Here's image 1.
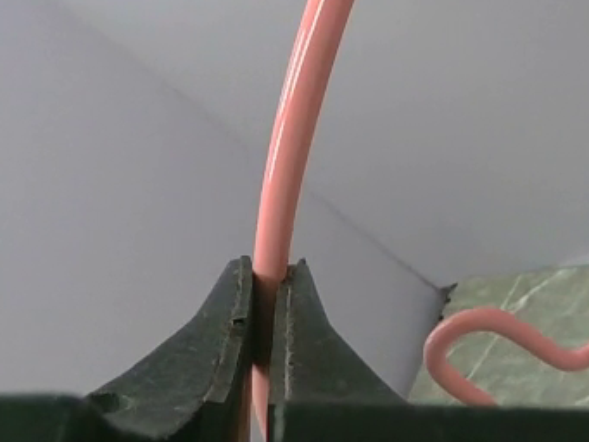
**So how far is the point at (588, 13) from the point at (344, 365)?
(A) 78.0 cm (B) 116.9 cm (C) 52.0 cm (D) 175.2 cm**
C

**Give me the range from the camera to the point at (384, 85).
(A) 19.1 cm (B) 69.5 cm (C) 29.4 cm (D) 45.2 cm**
B

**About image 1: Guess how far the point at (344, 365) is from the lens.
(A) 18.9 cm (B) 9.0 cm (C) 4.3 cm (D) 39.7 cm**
B

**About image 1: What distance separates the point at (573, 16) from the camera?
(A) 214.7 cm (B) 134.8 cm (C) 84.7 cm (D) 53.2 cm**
D

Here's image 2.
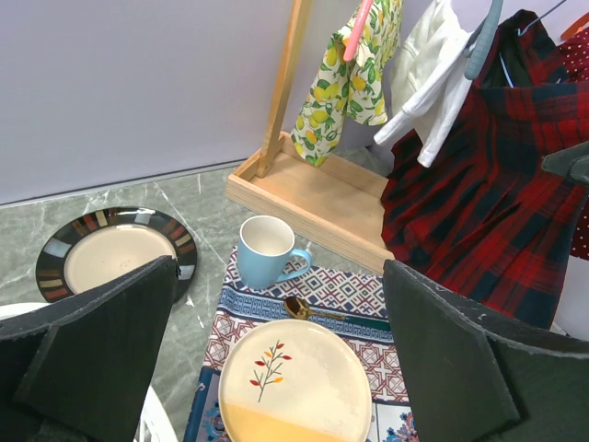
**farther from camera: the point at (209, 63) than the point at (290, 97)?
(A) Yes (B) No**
B

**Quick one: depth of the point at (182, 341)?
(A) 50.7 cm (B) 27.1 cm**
A

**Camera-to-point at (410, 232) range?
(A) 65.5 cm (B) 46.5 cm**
A

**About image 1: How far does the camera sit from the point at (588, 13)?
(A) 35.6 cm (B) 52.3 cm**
B

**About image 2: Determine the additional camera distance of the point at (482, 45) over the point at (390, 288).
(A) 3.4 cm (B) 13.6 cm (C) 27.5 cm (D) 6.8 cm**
C

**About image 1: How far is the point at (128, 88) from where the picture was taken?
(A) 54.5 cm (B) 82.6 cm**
B

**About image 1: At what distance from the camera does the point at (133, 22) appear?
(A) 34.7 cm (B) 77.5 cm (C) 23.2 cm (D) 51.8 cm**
B

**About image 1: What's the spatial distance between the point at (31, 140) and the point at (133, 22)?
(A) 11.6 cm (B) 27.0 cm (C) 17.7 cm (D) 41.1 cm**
C

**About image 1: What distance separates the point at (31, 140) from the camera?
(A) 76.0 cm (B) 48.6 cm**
A

